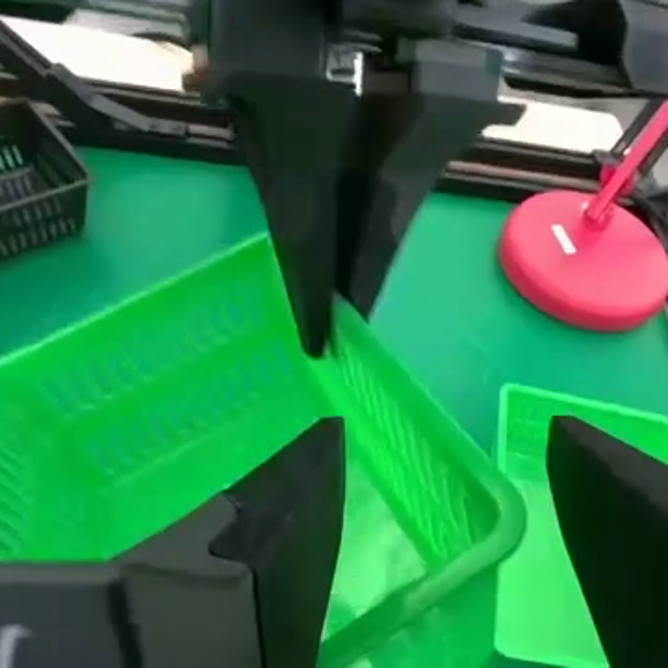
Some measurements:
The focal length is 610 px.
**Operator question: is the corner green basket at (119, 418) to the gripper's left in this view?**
Yep

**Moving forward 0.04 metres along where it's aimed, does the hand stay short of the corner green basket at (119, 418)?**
Yep

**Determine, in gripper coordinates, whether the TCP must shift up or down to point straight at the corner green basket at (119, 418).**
Down

